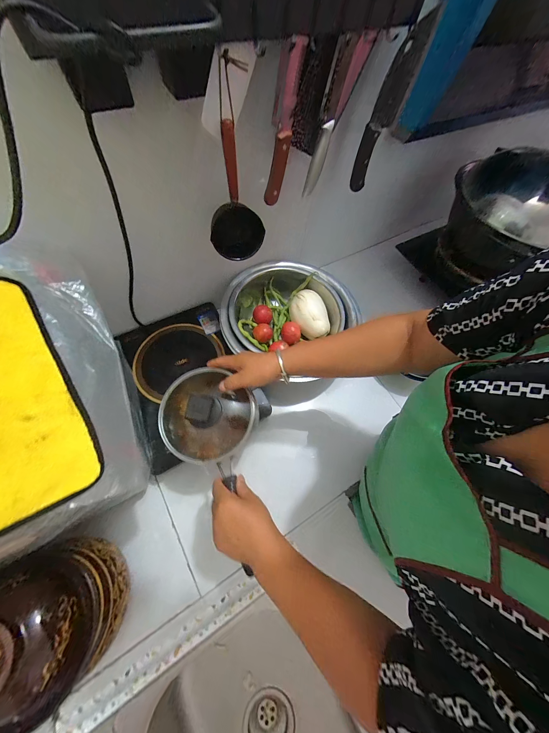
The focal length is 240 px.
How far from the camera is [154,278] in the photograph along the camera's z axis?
1.870ft

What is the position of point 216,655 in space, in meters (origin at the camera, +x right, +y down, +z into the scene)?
(-0.130, 0.650, 0.548)

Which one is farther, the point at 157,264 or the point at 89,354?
the point at 157,264

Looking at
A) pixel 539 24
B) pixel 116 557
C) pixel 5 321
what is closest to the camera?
pixel 5 321

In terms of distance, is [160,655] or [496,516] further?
[160,655]

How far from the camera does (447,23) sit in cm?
33.5

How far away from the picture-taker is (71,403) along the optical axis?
0.268 meters

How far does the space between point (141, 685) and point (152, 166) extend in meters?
0.856

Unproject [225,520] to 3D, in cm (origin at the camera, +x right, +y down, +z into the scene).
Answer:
(-6.7, 21.0, 33.2)

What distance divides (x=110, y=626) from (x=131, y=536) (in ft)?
0.502

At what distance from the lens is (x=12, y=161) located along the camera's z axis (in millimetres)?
231

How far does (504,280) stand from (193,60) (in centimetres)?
40.9

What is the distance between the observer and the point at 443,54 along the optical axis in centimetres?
38.3

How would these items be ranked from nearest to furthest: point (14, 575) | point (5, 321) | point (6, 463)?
point (6, 463), point (5, 321), point (14, 575)

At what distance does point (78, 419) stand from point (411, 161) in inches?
34.14

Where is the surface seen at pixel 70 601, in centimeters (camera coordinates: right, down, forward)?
(-26.6, 30.6, 31.7)

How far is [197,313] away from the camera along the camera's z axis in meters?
0.655

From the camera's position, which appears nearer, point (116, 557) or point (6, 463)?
point (6, 463)

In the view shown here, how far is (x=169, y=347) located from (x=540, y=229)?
0.883 metres

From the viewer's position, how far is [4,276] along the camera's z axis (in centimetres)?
30.4

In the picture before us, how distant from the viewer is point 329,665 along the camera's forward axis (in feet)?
0.821

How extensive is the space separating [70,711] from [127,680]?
0.306 feet

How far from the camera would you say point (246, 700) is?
53.2 cm
